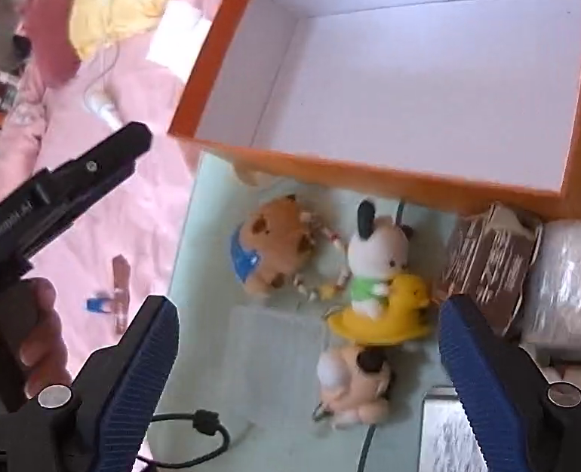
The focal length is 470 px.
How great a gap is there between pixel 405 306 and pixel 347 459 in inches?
3.66

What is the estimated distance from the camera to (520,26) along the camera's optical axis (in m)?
0.199

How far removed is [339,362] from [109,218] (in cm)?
60.8

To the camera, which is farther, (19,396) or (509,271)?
(19,396)

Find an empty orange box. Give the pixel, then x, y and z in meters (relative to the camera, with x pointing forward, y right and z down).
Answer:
[428,91], at (0.234, 0.075, -0.077)

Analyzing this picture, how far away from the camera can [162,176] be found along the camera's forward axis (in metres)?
0.594

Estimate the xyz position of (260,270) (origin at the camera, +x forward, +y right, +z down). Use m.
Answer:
(0.254, -0.016, 0.019)

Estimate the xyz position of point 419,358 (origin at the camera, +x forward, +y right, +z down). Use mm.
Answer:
(208, 60, 59)

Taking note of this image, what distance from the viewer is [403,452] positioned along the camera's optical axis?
201 mm

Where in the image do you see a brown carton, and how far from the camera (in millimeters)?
[493, 265], 146 millimeters

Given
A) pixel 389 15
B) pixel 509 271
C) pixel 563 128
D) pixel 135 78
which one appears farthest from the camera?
pixel 135 78

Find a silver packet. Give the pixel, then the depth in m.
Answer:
(455, 453), 0.164 m

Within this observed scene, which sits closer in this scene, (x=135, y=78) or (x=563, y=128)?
(x=563, y=128)

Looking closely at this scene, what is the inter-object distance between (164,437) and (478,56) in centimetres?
34.4

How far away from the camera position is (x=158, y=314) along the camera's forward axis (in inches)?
4.06

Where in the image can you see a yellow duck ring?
(389,324)

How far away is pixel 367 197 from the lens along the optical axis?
25.3 cm

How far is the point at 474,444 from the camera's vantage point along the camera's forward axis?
0.159 m

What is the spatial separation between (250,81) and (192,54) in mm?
358

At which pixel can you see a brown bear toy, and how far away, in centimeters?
(266, 249), 25.3 centimeters

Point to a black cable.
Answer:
[207,422]

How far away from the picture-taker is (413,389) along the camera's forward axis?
20.7 centimetres

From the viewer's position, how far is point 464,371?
9.5 cm
